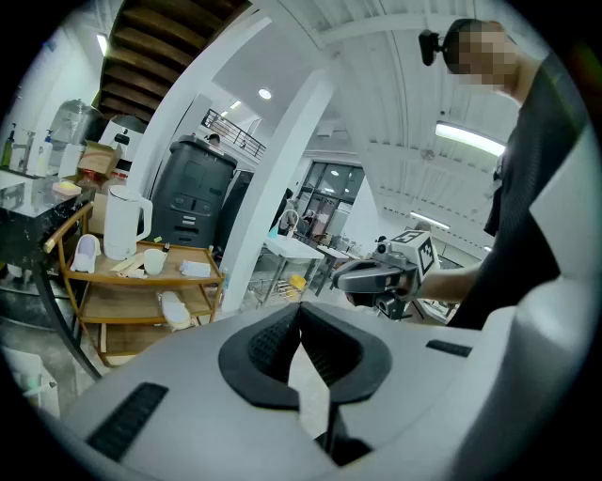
how far is the spot at (x=344, y=116) from the spot at (x=288, y=249) in real life
(Unit: centimetres) A rough figure will do. Number only. 212
Is the spot at (x=344, y=116) less than 270 cm out from the lens? Reply YES or NO. YES
distance from camera to the spot at (x=335, y=196), in centimetres? A rough figure will do. Number only. 643
Camera-to-spot at (x=397, y=296) range, in centimetres? A rough figure will do. Number only. 21
From the camera, how far is the spot at (x=249, y=187), in centimetres? A rough figure will do. Number only. 113
Pick the farther one: the spot at (x=425, y=249) or the spot at (x=288, y=249). spot at (x=288, y=249)
Between the spot at (x=397, y=296) and the spot at (x=425, y=249), how far is it, in centimetres? A rough figure will do. Number only. 10
Depth reading at the spot at (x=400, y=127), in centimetres? A rough figure will do. Number only. 143
